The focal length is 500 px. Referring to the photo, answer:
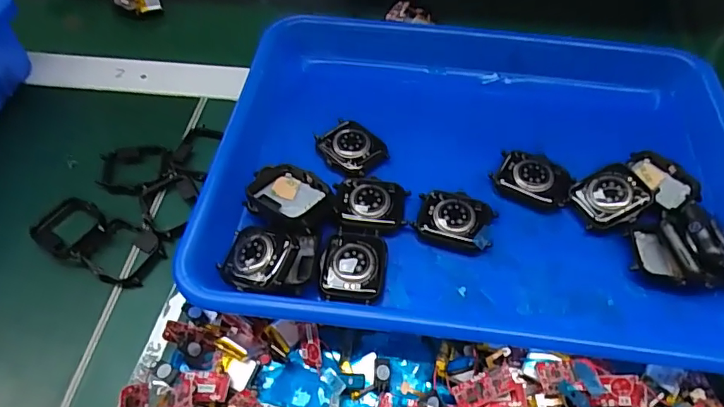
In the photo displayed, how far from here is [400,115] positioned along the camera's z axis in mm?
364

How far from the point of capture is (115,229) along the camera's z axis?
1.058 ft

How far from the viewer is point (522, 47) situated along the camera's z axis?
1.269 feet

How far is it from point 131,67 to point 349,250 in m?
0.271

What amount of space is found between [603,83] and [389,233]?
0.716 feet

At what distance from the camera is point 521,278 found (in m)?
0.289

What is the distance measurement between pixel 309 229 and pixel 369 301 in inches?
2.05

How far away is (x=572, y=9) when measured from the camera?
1933 mm

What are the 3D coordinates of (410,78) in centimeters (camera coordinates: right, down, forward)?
(3.7, -9.6, 38.7)

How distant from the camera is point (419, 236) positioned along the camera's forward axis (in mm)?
303

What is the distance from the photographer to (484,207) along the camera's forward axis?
0.996 ft

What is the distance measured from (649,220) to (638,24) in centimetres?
189.9

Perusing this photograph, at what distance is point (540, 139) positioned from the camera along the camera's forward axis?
352 millimetres

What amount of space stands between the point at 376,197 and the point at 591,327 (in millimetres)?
138

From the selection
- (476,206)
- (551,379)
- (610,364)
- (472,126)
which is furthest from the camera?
(472,126)

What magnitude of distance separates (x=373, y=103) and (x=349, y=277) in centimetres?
14.9

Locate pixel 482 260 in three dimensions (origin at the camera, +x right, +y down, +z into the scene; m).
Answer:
(0.071, 0.033, 0.296)

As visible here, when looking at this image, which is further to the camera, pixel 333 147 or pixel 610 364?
pixel 333 147

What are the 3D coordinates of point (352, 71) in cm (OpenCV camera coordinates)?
(-0.8, -10.1, 38.6)

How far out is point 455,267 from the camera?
0.965 feet

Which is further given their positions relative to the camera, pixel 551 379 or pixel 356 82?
pixel 356 82

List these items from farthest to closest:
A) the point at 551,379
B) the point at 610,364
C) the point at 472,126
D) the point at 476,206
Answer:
the point at 472,126 → the point at 476,206 → the point at 610,364 → the point at 551,379

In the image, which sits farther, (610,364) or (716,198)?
(716,198)
